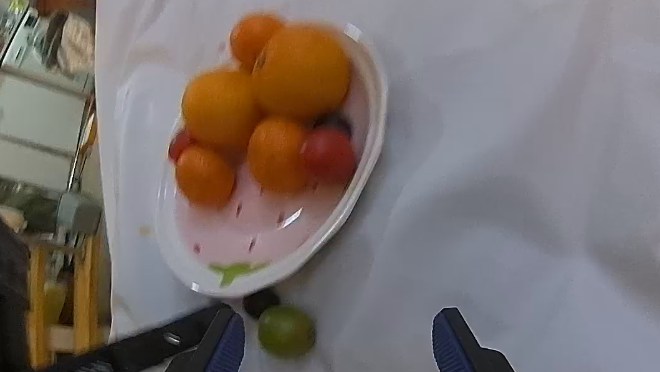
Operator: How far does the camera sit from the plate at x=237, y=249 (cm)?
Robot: Roughly 24.6cm.
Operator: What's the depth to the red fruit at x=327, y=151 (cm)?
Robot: Maybe 19.3cm.
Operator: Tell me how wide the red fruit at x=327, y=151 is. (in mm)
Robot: I'd say 27mm.
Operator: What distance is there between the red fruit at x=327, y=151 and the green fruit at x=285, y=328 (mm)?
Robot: Straight line: 94mm.
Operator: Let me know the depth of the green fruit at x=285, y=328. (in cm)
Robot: About 19.3cm.
